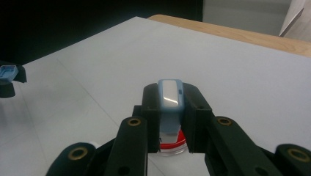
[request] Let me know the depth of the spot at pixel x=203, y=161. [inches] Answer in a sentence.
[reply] The distance between the lens and the spot at pixel x=203, y=161 is 6.5 in.
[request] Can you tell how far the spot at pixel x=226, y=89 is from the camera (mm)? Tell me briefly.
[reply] The depth of the spot at pixel x=226, y=89 is 237 mm.
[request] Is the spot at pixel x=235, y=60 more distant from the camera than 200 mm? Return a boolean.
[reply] True
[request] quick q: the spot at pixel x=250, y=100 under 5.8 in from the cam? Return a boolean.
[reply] False
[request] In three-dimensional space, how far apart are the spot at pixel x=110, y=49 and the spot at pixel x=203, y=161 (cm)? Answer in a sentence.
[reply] The estimated distance from the spot at pixel x=203, y=161 to the spot at pixel x=110, y=49 is 32.9 cm.
